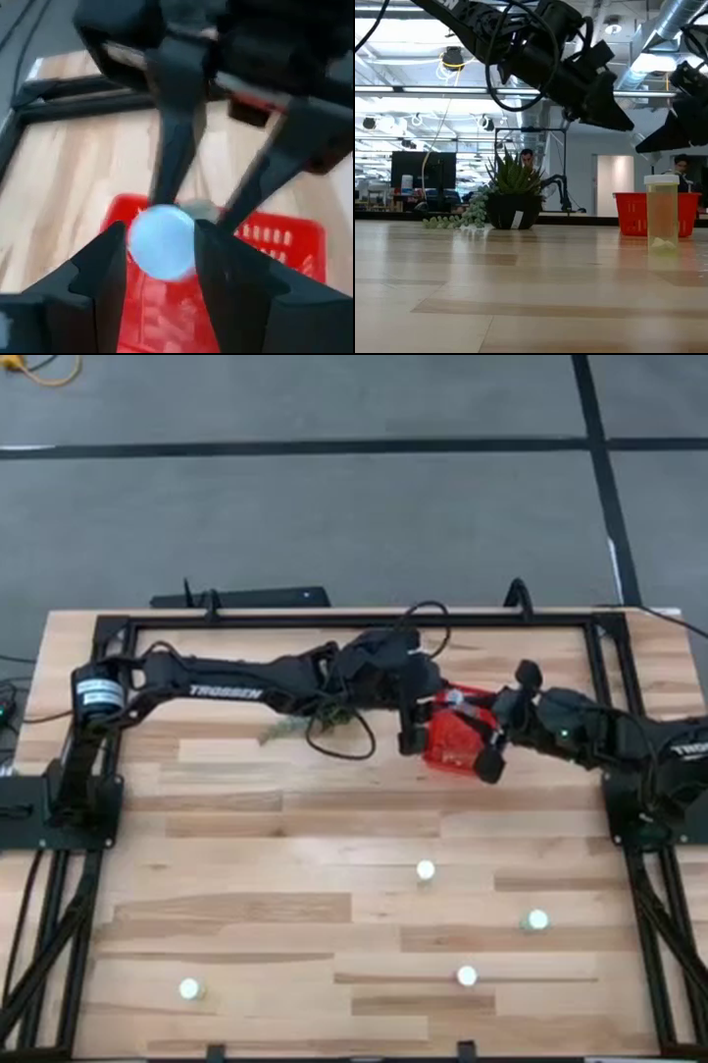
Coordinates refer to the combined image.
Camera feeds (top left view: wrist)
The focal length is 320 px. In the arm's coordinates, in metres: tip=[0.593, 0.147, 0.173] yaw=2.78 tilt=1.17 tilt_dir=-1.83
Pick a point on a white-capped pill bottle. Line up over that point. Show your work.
White-capped pill bottle: at (162, 241)
Where the gripper would land: (163, 235)
Error right in the image ≈ 0.000 m
Error up in the image ≈ -0.006 m
Image right, in the arm's axes = (cos(yaw), sin(yaw)) = (cos(2.78), sin(2.78)) = (-0.935, 0.354)
Image up, in the arm's axes = (-sin(yaw), cos(yaw)) = (-0.354, -0.935)
Move = error right · image right + error up · image up = 0.000 · (-0.935, 0.354) + (-0.006) · (-0.354, -0.935) = (0.002, 0.006) m
New position = tip + move = (0.593, 0.147) + (0.002, 0.006) = (0.595, 0.153) m
Length of the move = √(0.002² + 0.006²) = 0.006 m
Lined up before the move (within 0.02 m)? 0.006 < 0.02, so yes
